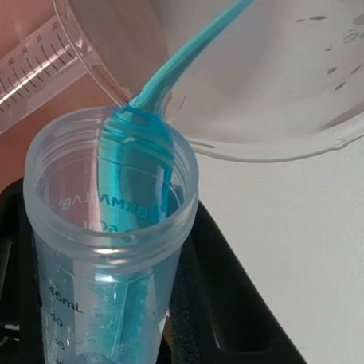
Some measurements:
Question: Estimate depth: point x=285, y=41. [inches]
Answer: ~8.8 in

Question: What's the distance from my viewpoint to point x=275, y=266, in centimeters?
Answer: ~30.2 cm

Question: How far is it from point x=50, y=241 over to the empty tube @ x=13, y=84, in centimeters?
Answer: ~15.3 cm

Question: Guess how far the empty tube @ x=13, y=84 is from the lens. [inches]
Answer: ~8.9 in

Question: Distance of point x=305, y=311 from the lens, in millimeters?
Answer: ~313 mm

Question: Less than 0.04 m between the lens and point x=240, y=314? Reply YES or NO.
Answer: NO

